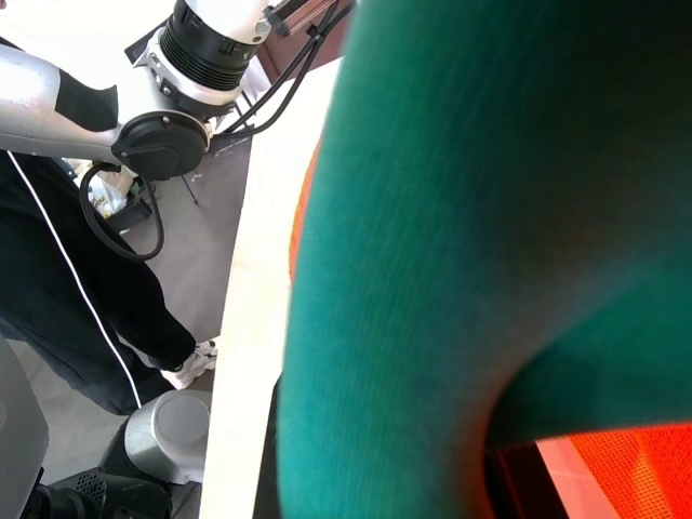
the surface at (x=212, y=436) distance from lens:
0.314 m.
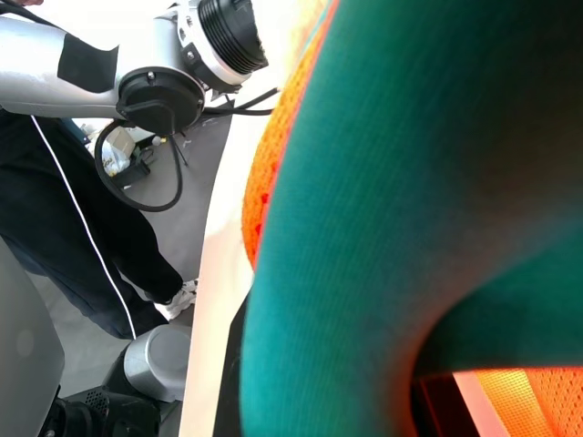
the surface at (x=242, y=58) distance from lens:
0.254 m.
